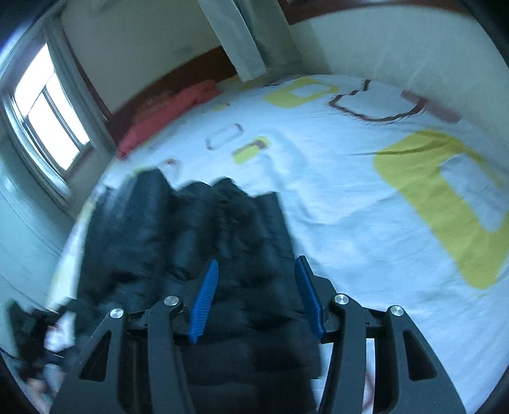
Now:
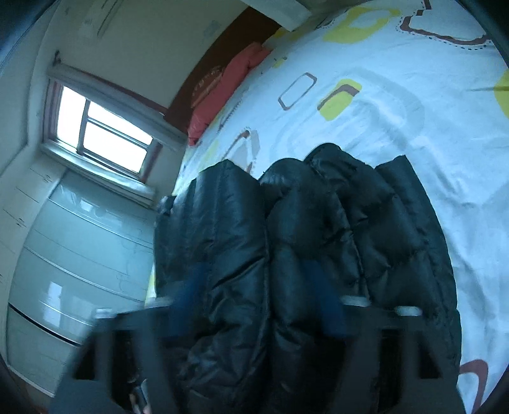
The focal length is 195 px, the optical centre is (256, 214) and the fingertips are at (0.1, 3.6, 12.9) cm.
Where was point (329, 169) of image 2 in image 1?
[221, 194]
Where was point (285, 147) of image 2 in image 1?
[198, 177]
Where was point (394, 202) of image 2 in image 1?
[257, 215]
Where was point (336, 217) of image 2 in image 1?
[218, 222]
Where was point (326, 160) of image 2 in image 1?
[221, 188]
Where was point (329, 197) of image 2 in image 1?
[216, 207]
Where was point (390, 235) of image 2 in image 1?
[250, 232]
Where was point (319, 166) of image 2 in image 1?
[216, 191]
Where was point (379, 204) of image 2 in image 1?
[247, 216]
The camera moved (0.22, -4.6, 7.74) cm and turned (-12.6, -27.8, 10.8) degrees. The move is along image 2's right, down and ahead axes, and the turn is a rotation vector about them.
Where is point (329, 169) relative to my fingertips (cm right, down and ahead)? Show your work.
In image 1: (221, 194)
Lens distortion: too large to triangulate
Estimated depth ~ 15.5 cm
Right of the camera ~ 6.2 cm
Down from the camera ~ -3.8 cm
Offset = (right, down, depth) - fingertips = (6.2, -3.8, 15.5) - (0.1, 3.6, 12.9) = (6.1, -7.4, 2.6) cm
Is that point where the fingertips would close? no
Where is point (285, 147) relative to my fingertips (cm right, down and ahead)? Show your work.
In image 1: (198, 177)
Lens distortion: too large to triangulate
Estimated depth ~ 30.9 cm
Right of the camera ~ 4.8 cm
Down from the camera ~ -11.2 cm
Offset = (right, down, depth) - fingertips = (4.8, -11.2, 30.9) - (0.1, 3.6, 12.9) = (4.7, -14.8, 18.0) cm
Is that point where the fingertips would close? no
